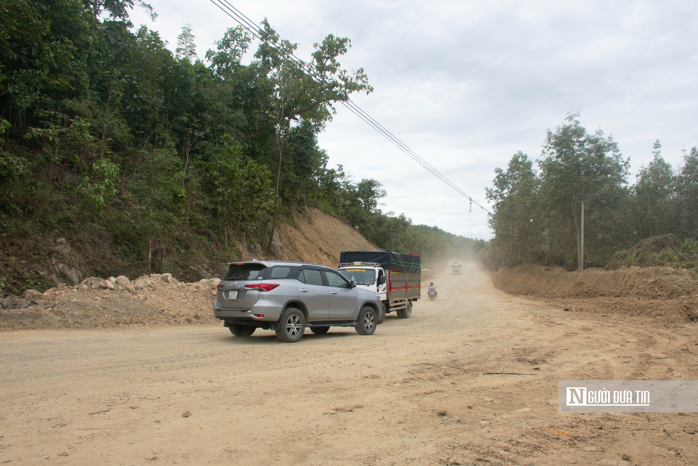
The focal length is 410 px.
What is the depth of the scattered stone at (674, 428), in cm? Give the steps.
Edges: (663, 429), (682, 429)
Physical span ≈ 19.2 cm
Span in the image = 682 - 663 = 19 px
Depth = focal length · physical span / span in the image = 410 · 19.2 / 19 = 414.3 cm
